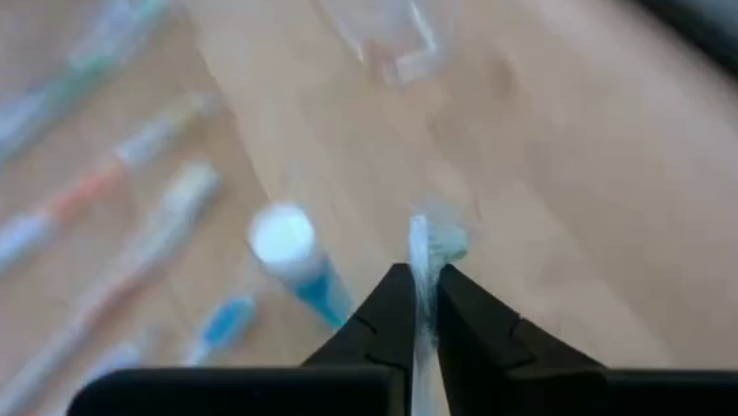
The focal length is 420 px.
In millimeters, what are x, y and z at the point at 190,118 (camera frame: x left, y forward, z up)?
(124, 294, 62)

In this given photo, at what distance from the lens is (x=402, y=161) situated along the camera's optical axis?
0.27 metres

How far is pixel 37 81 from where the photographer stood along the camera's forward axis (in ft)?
1.08

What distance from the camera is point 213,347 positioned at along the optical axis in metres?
0.22

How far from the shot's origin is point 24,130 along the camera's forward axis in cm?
30.0

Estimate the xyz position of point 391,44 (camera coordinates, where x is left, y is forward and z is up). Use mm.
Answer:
(-17, 306, 119)

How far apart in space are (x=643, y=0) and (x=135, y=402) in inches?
15.17

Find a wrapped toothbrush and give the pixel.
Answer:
(420,254)

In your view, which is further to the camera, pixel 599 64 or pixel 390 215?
pixel 599 64

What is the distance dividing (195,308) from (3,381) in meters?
0.10

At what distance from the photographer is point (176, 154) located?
0.931 feet

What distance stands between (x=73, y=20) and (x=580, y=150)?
41.3cm

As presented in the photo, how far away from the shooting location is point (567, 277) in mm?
223

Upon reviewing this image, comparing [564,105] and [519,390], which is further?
[564,105]

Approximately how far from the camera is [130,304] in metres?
0.24

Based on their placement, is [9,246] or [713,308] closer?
[713,308]

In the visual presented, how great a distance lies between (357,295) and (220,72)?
0.661ft

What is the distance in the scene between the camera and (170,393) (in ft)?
0.12
